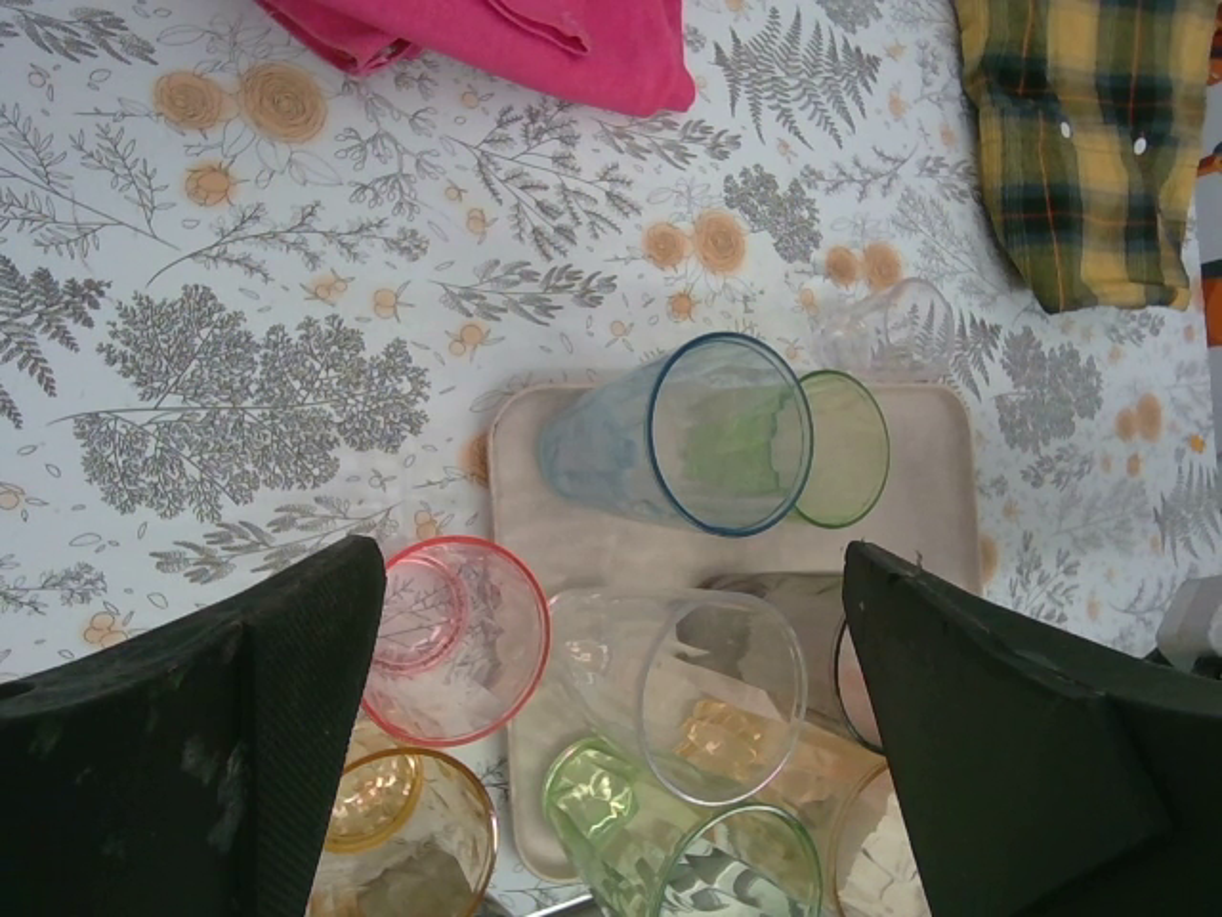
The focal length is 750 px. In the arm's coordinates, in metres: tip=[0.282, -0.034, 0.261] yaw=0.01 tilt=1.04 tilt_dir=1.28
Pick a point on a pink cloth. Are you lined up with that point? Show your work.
Pink cloth: pixel (596, 52)
Where the gripper would land if it went straight down: (426, 542)
Error right in the image ≈ 0.100 m
Error up in the image ≈ 0.269 m
Image right, in the arm's axes = (cos(yaw), sin(yaw)) = (cos(0.01), sin(0.01)) = (1.000, 0.010)
Image up, in the arm's axes = (-sin(yaw), cos(yaw)) = (-0.010, 1.000)
Move = error right × image right + error up × image up = 0.100 × (1.000, 0.010) + 0.269 × (-0.010, 1.000) = (0.097, 0.270) m
New position = tip + move = (0.282, -0.034) + (0.097, 0.270) = (0.379, 0.236) m
Length of the move = √(0.097² + 0.270²) = 0.287 m
Lined up (within 0.02 m)? 0.287 ≥ 0.02, so no
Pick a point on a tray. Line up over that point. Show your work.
Tray: pixel (575, 545)
Where the gripper would land if it went straight down: (426, 542)
Error right in the image ≈ 0.105 m
Error up in the image ≈ -0.003 m
Image right, in the arm's axes = (cos(yaw), sin(yaw)) = (cos(0.01), sin(0.01)) = (1.000, 0.010)
Image up, in the arm's axes = (-sin(yaw), cos(yaw)) = (-0.010, 1.000)
Move = error right × image right + error up × image up = 0.105 × (1.000, 0.010) + (-0.003) × (-0.010, 1.000) = (0.105, -0.002) m
New position = tip + move = (0.282, -0.034) + (0.105, -0.002) = (0.387, -0.036) m
Length of the move = √(0.105² + (-0.002)²) = 0.105 m
Lined up before the move (within 0.02 m)? 0.105 ≥ 0.02, so no
